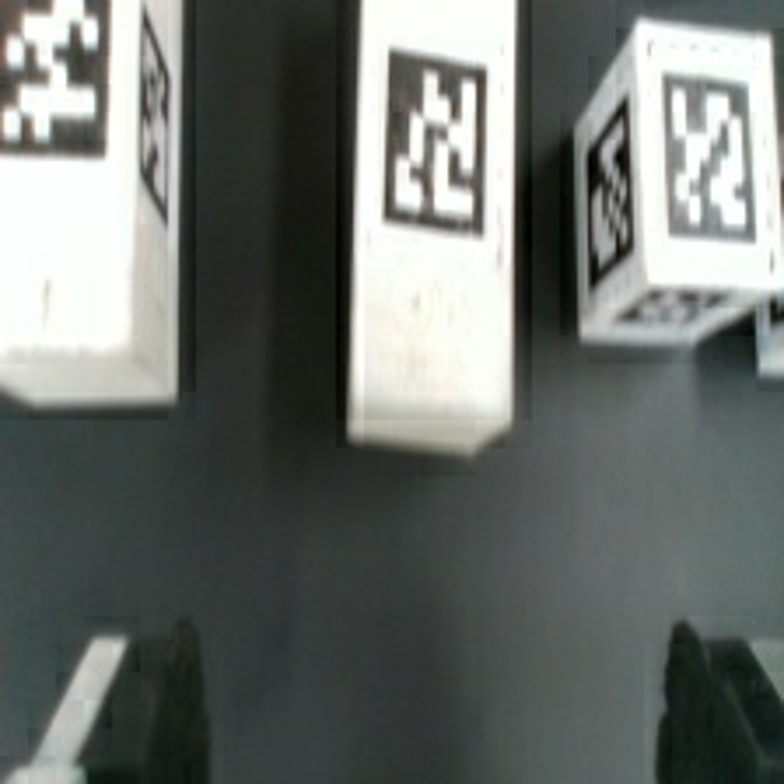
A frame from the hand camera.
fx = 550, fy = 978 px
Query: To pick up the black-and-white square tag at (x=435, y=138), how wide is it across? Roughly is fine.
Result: roughly 2 cm
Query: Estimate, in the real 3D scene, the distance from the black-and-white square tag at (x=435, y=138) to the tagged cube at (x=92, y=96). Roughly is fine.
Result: roughly 6 cm
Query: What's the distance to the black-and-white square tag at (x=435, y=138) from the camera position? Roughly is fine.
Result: roughly 11 cm
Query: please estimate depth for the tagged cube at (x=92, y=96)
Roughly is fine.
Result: roughly 10 cm
